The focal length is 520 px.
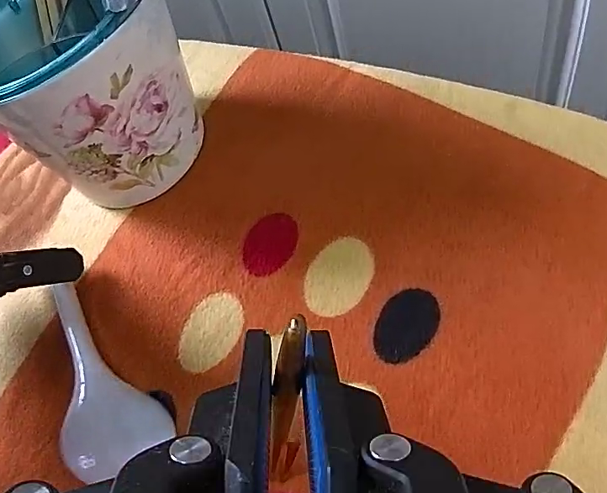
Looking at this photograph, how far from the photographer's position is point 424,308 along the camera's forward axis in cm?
22.9

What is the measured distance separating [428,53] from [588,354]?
0.463m

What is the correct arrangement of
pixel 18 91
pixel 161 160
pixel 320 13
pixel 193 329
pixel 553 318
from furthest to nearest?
pixel 320 13 → pixel 161 160 → pixel 193 329 → pixel 553 318 → pixel 18 91

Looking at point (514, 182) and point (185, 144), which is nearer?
point (514, 182)

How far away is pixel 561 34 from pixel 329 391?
0.514 metres

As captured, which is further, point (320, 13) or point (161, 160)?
point (320, 13)

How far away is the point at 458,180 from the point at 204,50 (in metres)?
0.205

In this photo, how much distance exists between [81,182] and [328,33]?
446 mm

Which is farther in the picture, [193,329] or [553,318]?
[193,329]

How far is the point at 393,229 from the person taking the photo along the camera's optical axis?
0.250 metres

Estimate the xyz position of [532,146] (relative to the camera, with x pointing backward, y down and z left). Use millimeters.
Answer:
(-255, -52, -123)

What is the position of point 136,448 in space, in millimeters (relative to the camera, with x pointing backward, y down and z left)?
(-221, 96, 77)

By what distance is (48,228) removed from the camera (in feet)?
0.982

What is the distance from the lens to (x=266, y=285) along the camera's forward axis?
0.251 meters

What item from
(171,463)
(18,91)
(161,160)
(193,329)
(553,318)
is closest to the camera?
(171,463)

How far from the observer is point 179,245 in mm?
272

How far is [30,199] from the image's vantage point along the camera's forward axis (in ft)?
1.036

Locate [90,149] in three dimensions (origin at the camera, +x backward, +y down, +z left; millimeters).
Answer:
(-233, -47, 103)

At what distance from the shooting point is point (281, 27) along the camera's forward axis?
0.635m

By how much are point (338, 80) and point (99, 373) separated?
21.7cm

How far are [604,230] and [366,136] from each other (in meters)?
0.137

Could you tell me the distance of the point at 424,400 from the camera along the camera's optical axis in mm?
210

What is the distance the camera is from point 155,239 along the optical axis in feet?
0.910
